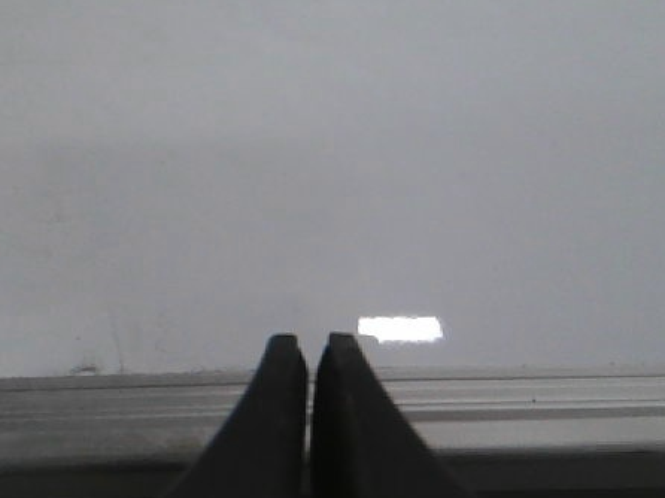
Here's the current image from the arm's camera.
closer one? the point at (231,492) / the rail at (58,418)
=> point at (231,492)
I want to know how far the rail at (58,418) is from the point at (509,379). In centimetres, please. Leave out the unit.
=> 10.1
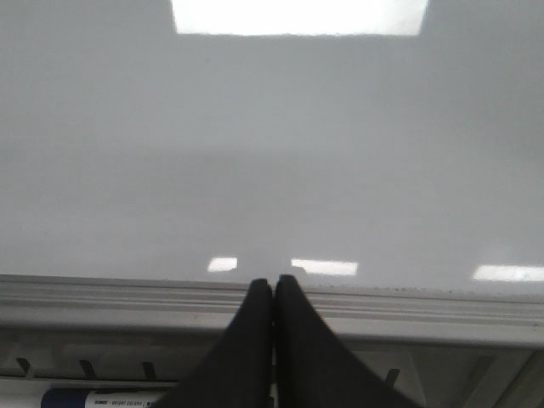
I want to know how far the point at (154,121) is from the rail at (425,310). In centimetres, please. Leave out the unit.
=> 14.1
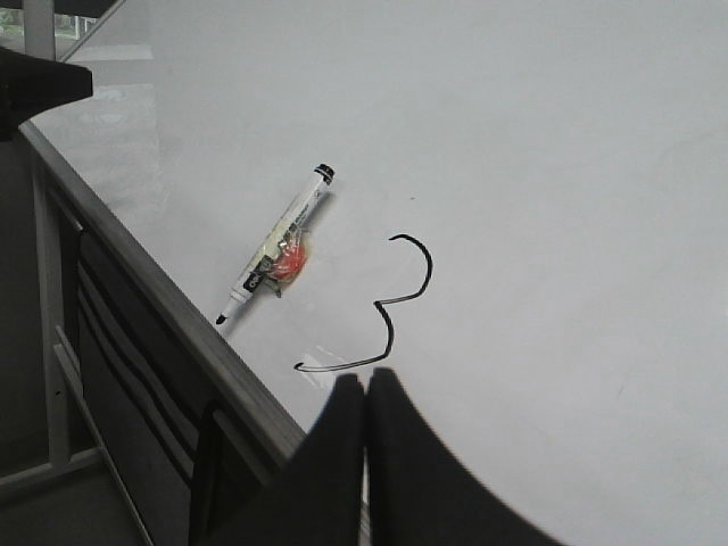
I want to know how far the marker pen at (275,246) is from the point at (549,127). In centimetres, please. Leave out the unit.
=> 20.4
